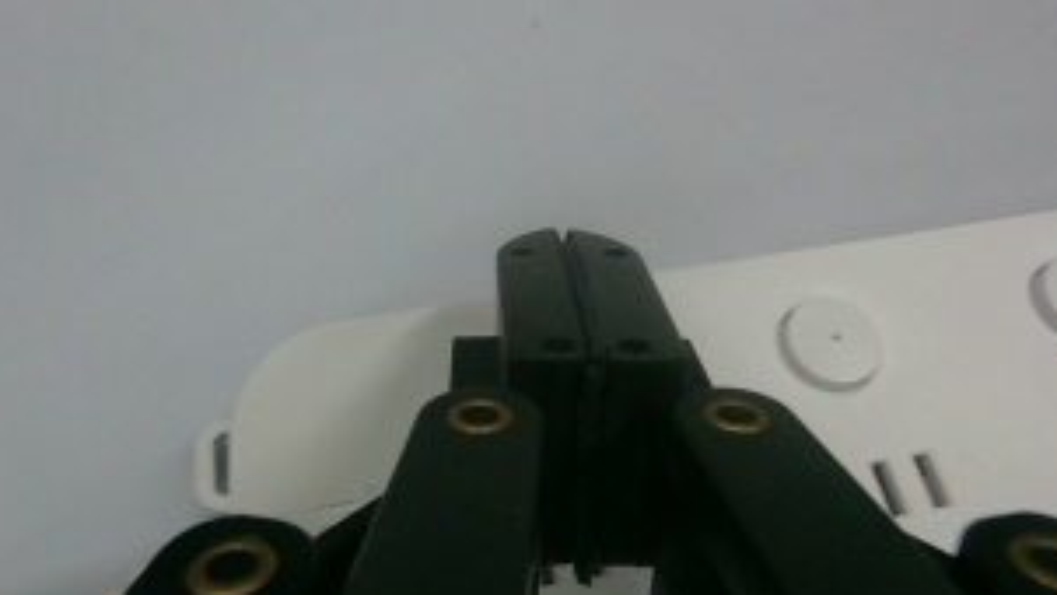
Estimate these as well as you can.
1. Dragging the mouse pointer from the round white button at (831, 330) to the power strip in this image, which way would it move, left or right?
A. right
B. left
A.
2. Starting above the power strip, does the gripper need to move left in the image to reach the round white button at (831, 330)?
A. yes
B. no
A.
